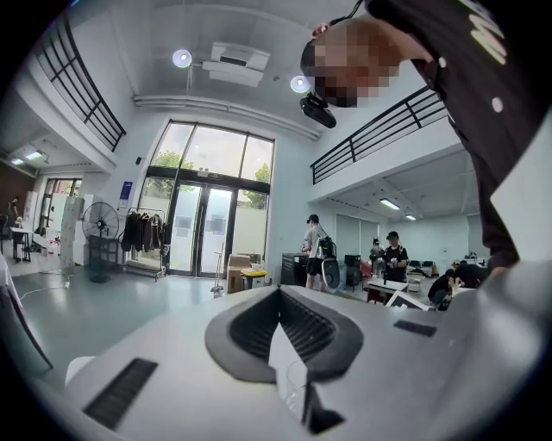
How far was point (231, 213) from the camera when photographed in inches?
128.20

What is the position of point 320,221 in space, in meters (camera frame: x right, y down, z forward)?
(1.388, 0.033, 3.963)

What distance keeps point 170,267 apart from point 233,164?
318.3 centimetres

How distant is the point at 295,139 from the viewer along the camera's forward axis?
399.0cm

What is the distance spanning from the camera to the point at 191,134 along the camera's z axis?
9.942 ft

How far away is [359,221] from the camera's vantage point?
4710mm

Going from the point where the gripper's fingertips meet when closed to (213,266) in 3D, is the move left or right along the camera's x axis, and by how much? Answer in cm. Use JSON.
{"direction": "left", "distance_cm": 157.7}

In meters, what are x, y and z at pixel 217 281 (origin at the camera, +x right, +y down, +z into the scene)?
(-1.161, 1.207, 2.321)

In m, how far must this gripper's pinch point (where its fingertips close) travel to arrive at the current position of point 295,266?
2.576

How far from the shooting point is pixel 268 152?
3868mm

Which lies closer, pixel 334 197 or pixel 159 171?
pixel 159 171

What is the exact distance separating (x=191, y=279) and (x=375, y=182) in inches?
183.17

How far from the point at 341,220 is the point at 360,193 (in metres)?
1.319

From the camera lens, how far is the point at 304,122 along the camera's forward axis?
3928 mm

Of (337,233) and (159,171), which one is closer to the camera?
(159,171)

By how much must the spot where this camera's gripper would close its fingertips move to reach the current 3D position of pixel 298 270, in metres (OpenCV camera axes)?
(0.442, 0.950, 2.362)

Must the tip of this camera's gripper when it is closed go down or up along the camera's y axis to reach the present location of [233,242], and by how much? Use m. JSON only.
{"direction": "down", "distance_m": 0.504}

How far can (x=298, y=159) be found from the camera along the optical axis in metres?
3.925

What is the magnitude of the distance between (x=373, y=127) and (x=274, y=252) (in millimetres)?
3806

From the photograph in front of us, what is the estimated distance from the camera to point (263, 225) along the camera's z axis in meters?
3.537

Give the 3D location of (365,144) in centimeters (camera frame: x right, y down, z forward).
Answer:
(198.8, -171.6, 232.2)

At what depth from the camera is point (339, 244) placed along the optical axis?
416.3 centimetres

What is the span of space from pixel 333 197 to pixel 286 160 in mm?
1863

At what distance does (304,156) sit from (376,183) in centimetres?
248.7

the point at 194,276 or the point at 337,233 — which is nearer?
the point at 194,276
